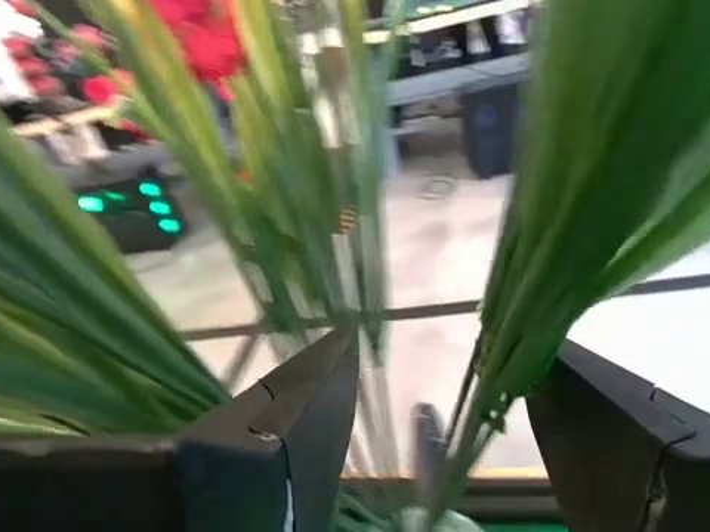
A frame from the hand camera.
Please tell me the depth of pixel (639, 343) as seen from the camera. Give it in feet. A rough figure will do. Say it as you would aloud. Four feet.
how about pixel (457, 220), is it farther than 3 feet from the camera Yes.
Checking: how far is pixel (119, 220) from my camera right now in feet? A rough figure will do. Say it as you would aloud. Nine feet.
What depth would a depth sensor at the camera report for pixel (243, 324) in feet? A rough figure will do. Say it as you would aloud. Seven feet.
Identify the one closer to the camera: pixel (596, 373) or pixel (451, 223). Pixel (596, 373).
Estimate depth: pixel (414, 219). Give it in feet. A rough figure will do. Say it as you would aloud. Eight feet.
